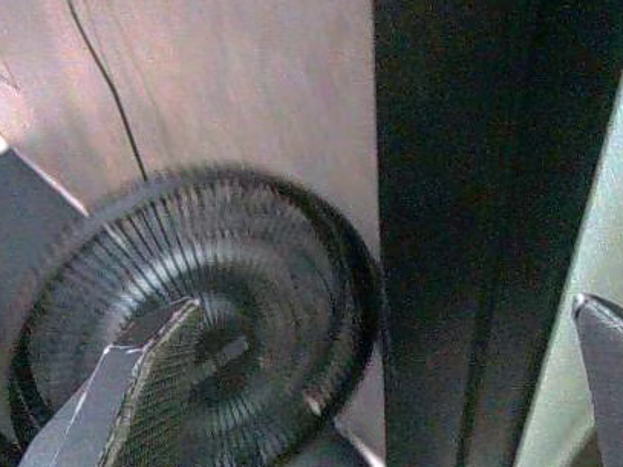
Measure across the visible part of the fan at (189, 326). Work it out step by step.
True span ≈ 29.2 cm
Edge pixels: (49, 263), (345, 396)
Apparent span = sqrt((345 - 49)^2 + (396 - 263)^2) = 325 px
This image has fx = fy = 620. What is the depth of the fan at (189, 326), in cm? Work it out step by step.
Depth = focal length * true span / apparent span = 620 * 29.2 / 325 = 55.7 cm
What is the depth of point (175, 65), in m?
0.650
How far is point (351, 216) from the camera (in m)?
0.564
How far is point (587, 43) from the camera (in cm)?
27.0
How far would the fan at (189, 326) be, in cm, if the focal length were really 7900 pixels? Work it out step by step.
Depth = focal length * true span / apparent span = 7900 * 29.2 / 325 = 709.8 cm
